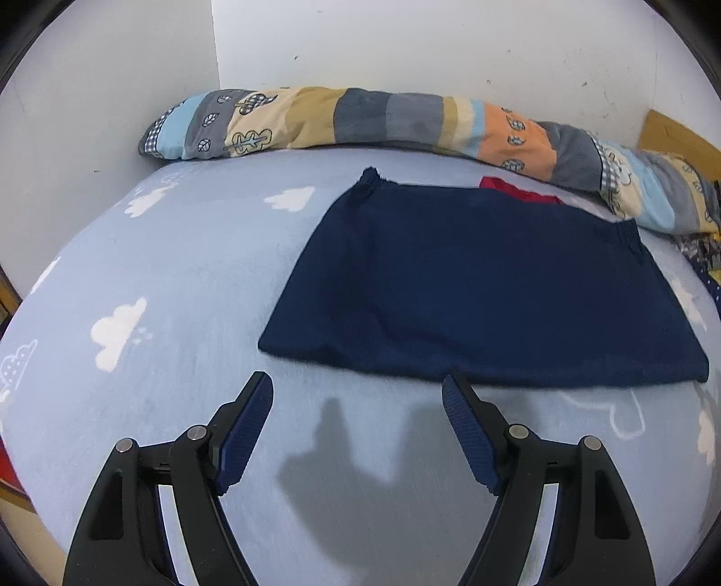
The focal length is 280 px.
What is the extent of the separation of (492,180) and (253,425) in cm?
45.4

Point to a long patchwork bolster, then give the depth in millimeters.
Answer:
[406, 122], 472 millimeters

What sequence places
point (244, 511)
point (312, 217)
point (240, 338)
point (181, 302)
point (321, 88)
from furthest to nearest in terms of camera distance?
point (321, 88) → point (312, 217) → point (181, 302) → point (240, 338) → point (244, 511)

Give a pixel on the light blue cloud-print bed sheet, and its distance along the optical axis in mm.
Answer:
(180, 271), 280 mm

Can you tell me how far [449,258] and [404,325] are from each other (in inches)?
3.71

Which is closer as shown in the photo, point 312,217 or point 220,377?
point 220,377

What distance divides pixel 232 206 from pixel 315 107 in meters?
0.318

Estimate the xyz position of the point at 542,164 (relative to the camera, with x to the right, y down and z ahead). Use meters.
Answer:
(0.391, -0.292, 0.439)

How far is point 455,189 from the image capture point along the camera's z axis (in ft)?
1.234

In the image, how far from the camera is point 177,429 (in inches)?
6.14

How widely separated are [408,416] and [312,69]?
3.871 feet

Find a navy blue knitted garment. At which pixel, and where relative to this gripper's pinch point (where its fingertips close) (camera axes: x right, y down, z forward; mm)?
[487, 280], offset (114, -54, 96)

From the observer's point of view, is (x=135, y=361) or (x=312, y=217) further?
(x=312, y=217)

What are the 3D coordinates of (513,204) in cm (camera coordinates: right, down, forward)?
(22.0, -14.0, 33.4)

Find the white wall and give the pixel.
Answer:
[451,45]

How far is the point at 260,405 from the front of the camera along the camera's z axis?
0.321ft

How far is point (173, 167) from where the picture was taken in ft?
1.966

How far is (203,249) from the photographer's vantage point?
306mm

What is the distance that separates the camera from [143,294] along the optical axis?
0.255 meters

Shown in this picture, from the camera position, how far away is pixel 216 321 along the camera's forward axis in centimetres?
22.8

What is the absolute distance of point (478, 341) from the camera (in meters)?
0.185
